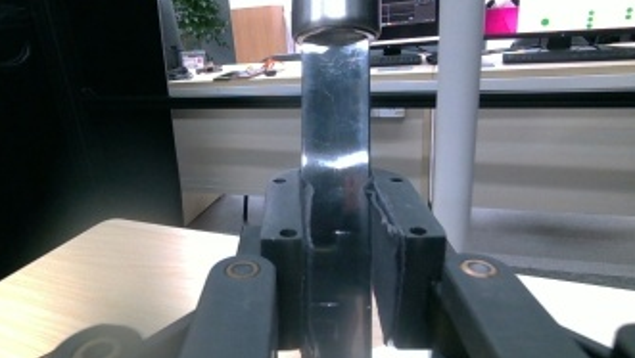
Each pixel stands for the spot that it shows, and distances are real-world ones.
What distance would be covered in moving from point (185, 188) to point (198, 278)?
151.3 cm

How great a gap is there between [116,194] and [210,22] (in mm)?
3541

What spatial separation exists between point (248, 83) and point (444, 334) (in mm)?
1515

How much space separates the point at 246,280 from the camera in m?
0.07

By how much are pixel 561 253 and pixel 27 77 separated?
79.91 inches

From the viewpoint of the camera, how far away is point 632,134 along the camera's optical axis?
1348mm

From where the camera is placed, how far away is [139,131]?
140.4 cm

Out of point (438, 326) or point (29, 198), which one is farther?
point (29, 198)

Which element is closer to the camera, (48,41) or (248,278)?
(248,278)

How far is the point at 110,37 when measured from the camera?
1320mm

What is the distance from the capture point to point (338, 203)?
0.324 feet

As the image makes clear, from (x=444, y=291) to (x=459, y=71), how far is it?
0.14 meters

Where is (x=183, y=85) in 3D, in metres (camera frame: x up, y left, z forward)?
(0.361, 0.516, 1.574)

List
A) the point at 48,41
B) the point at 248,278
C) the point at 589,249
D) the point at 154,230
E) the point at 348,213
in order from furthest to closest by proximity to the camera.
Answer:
the point at 589,249
the point at 48,41
the point at 154,230
the point at 348,213
the point at 248,278

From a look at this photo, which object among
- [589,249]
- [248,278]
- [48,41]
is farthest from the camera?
[589,249]

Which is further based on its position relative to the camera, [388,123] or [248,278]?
[388,123]

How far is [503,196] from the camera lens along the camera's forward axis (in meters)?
1.54

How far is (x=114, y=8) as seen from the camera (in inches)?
50.60

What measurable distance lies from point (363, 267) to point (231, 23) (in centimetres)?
506.9

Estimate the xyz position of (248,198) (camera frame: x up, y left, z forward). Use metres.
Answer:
(-0.107, 0.389, 2.328)

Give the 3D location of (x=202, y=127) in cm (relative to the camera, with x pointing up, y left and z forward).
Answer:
(22.7, 50.5, 180.4)

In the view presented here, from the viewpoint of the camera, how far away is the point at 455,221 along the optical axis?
0.22 meters

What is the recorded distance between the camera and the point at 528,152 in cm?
146.6
